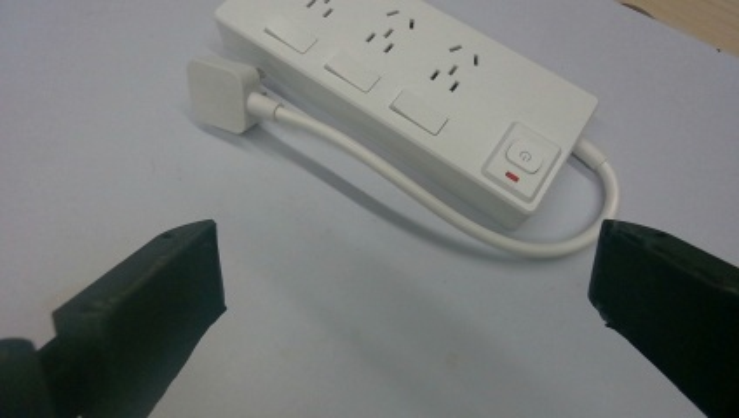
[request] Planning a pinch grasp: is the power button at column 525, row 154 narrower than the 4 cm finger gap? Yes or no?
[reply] yes
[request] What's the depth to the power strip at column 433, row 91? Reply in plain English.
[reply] That's 20.5 cm.
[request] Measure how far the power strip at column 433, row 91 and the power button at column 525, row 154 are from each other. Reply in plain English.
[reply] Around 5.9 cm.
